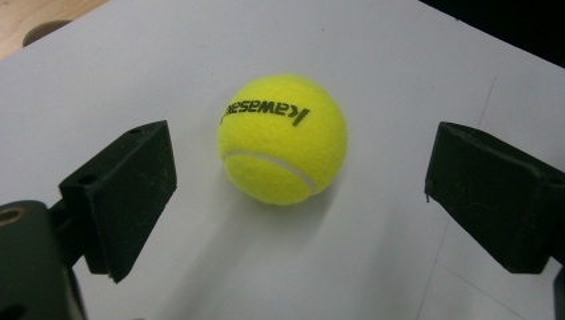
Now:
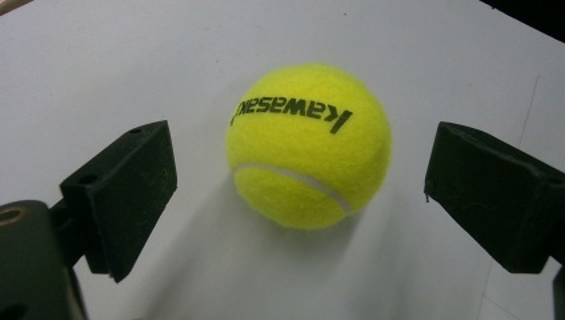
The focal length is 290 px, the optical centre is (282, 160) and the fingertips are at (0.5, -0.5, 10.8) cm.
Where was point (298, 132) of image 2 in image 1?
[268, 125]
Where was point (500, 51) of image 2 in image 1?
[462, 57]
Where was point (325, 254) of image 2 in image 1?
[301, 228]
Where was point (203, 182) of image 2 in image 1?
[200, 173]
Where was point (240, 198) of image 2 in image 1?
[229, 181]
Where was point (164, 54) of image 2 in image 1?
[168, 69]
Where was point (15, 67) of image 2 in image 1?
[47, 84]
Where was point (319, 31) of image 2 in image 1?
[300, 45]
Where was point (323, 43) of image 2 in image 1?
[303, 55]
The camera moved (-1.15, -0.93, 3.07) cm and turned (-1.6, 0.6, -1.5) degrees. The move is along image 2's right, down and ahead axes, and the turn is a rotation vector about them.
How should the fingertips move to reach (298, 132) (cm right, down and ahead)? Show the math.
Same point in image 1: (268, 125)
Lens distortion: small
Without the rotation = (268, 125) rotated by (1.6, -0.6, 1.5) degrees = (266, 116)
Shift in x = 266 - 298 = -32 px
Pixels from centre = 266 - 282 = -16 px
Depth = (focal length · move right - pixels from centre · move ahead) / shift = (290 · (-1.15) - (-16) · 3.07) / (-32) = (-333.5 - (-49.12)) / (-32) = -284.38 / (-32) = 8.9 cm
Right of the camera = (x - centre x) · depth / focal length = (298 - 282) · 8.9 / 290 = 0.5 cm
Down from the camera = (y - centre y) · depth / focal length = (132 - 160) · 8.9 / 290 = -0.9 cm
From the fingertips = (right, down, depth) - fingertips = (0.5, -0.9, 8.9) - (0.5, -0.5, 10.8) = (0.0, -0.4, -1.9) cm
Between the fingers? yes
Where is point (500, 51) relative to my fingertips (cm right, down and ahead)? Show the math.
Same point in image 1: (462, 57)
Lens distortion: small
Without the rotation = (462, 57) rotated by (1.6, -0.6, 1.5) degrees = (462, 53)
Shift in x = 462 - 500 = -38 px
Pixels from centre = 462 - 282 = 180 px
Depth = (focal length · move right - pixels from centre · move ahead) / shift = (290 · (-1.15) - 180 · 3.07) / (-38) = (-333.5 - 552.6) / (-38) = -886.1 / (-38) = 23.3 cm
Right of the camera ≈ 17.7 cm
Down from the camera ≈ -8.8 cm
From the fingertips = (right, down, depth) - fingertips = (17.7, -8.8, 23.3) - (0.5, -0.5, 10.8) = (17.2, -8.3, 12.5) cm
Between the fingers? no
